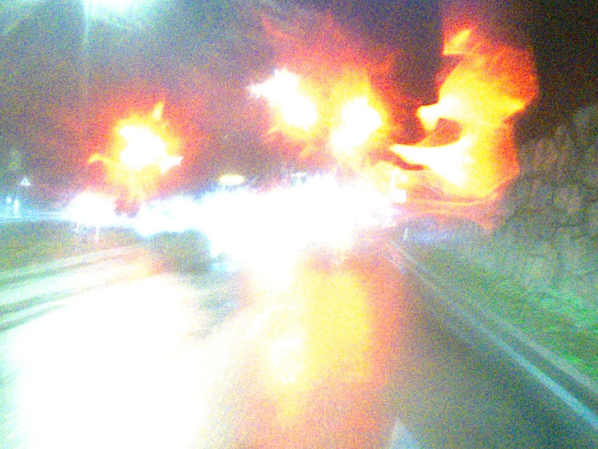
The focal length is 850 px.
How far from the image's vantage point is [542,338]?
31.5 feet

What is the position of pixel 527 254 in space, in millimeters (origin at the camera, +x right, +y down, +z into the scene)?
(4193, 534, 15333)

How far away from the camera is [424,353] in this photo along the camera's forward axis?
9165mm

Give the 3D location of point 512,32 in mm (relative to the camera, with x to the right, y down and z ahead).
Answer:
(7200, -6142, 28083)

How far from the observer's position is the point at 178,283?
16.7 m

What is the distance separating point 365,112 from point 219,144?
13244 millimetres

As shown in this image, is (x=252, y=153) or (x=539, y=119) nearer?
(x=539, y=119)

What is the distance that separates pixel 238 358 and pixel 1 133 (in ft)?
195

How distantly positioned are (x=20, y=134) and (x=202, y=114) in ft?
54.6

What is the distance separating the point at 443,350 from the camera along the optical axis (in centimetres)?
931

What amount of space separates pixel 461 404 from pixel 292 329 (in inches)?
173

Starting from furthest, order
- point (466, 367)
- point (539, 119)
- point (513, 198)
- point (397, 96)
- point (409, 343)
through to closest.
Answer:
point (397, 96)
point (539, 119)
point (513, 198)
point (409, 343)
point (466, 367)

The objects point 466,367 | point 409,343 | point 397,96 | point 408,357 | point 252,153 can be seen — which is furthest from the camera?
point 252,153

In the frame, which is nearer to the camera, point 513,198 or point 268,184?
point 513,198

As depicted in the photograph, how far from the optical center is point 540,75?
2812 centimetres

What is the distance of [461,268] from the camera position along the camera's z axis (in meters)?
20.8

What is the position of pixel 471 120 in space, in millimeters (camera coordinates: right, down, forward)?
(8483, -4859, 41278)

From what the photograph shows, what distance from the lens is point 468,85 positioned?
117 feet

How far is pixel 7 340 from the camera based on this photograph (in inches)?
379

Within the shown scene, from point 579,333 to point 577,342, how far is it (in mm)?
590

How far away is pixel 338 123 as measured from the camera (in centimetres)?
4612

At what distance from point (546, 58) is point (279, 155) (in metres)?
29.9

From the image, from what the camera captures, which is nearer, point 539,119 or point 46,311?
point 46,311
